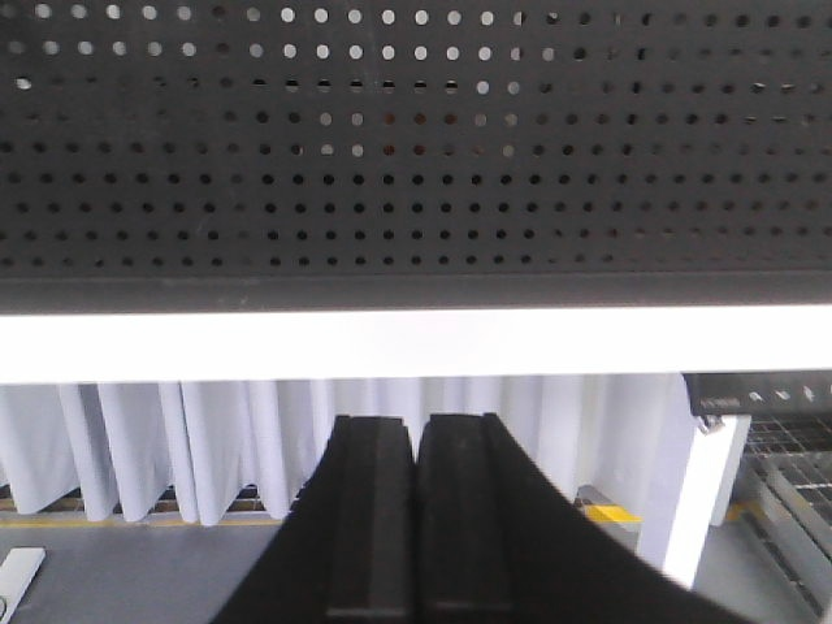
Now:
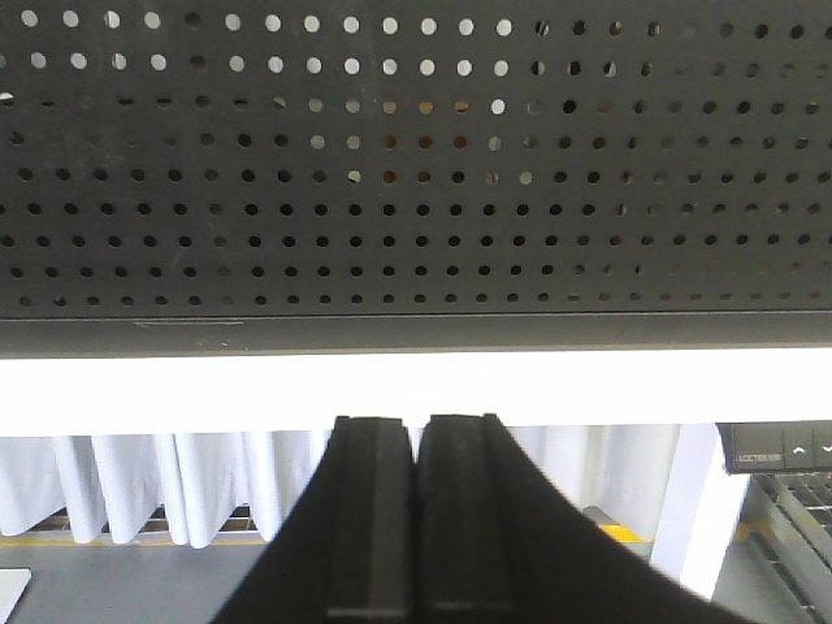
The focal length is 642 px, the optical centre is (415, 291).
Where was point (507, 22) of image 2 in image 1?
[490, 13]
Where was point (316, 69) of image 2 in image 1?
[324, 55]
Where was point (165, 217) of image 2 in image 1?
[193, 186]
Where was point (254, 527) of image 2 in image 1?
[261, 507]
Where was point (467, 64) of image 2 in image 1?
[455, 50]
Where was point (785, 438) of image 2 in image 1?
[745, 386]
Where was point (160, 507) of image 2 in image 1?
[170, 489]
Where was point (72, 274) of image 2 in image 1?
[110, 238]
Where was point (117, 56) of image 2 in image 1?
[153, 44]
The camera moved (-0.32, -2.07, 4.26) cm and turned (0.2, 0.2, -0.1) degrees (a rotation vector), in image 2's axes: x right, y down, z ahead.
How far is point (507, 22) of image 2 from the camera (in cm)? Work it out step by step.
Match in image 1: (490, 13)
Lens distortion: small
With the camera's turn undone = (490, 13) rotated by (-0.2, -0.2, 0.1) degrees = (488, 16)
Disparity in x = 488 - 507 = -19 px
Pixels from centre = 488 - 415 = 73 px
Depth = (focal length × move right - pixels from centre × move ahead) / disparity = (642 × (-0.32) - 73 × 4.26) / (-19) = (-205.44 - 310.98) / (-19) = -516.42 / (-19) = 27.2 cm
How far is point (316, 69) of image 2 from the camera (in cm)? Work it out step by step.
Match in image 1: (324, 55)
Lens distortion: small
With the camera's turn undone = (324, 55) rotated by (-0.2, -0.2, 0.1) degrees = (322, 57)
Disparity in y = 57 - 69 = -12 px
Pixels from centre = 57 - 291 = -234 px
Depth = (focal length × move down - pixels from centre × move ahead) / disparity = (642 × (-2.07) - (-234) × 4.26) / (-12) = (-1328.94 - (-996.84)) / (-12) = -332.1 / (-12) = 27.7 cm
